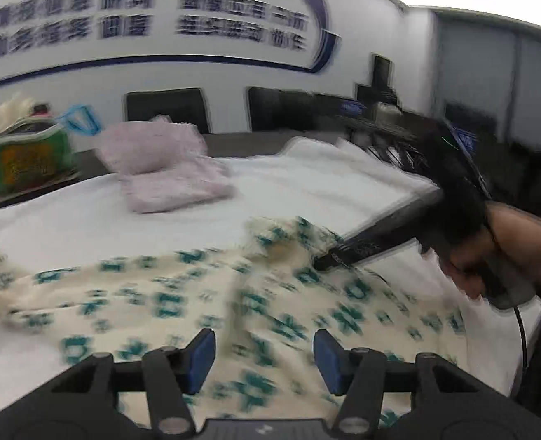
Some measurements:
shallower of point 151,301 and point 310,143: point 151,301
shallower of point 195,243 and point 112,349: point 112,349
shallower of point 276,114 and point 79,268: point 79,268
point-to-point distance point 195,243–point 151,301: 0.128 metres
depth of point 410,259: 0.365 metres
